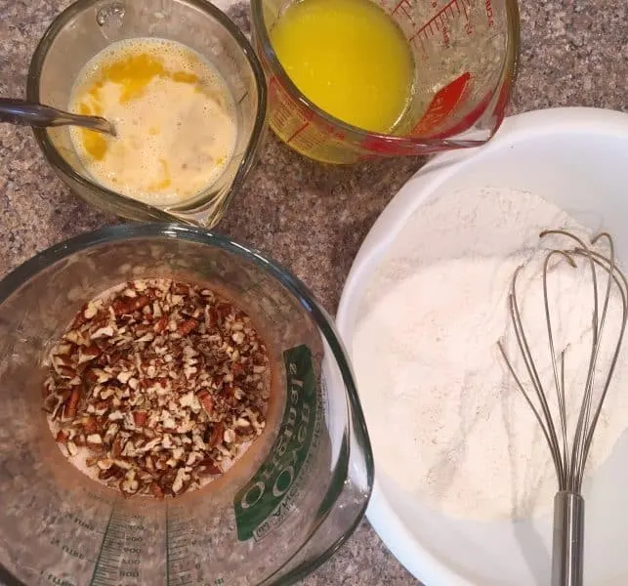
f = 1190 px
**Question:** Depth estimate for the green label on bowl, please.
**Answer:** About 25.8 in.

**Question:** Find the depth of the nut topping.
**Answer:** About 26.7 in.

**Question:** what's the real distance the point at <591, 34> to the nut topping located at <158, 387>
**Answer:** About 13.7 in.

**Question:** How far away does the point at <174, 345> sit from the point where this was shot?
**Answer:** About 26.9 in.

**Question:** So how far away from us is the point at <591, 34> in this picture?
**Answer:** About 29.5 in.

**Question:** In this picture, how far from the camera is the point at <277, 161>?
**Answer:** About 28.4 in.

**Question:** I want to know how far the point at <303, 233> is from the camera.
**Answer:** About 28.4 in.

